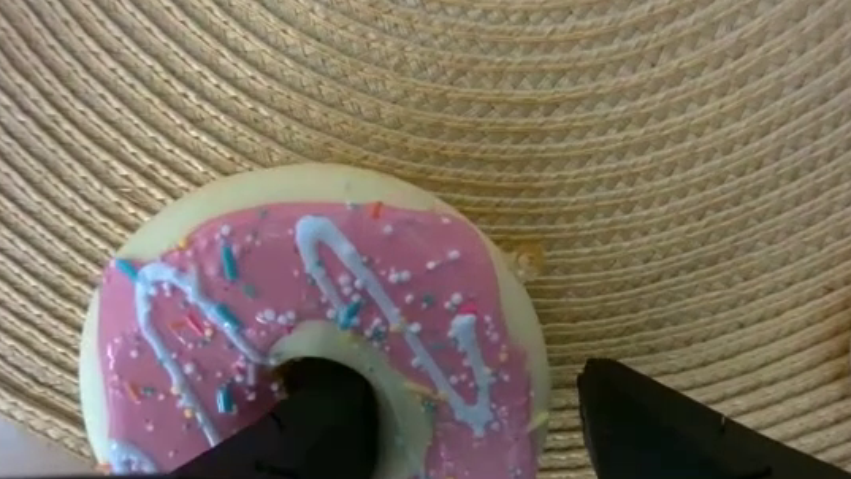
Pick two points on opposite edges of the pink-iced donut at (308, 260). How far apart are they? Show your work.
Physical size ≈ 7.4 cm
Edge pixels: (105, 269), (543, 432)
Size in the image = √((543 - 105)² + (432 - 269)²) = 467 px
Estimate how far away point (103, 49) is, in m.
0.095
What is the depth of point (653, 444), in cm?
7.7
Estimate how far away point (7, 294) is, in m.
0.106
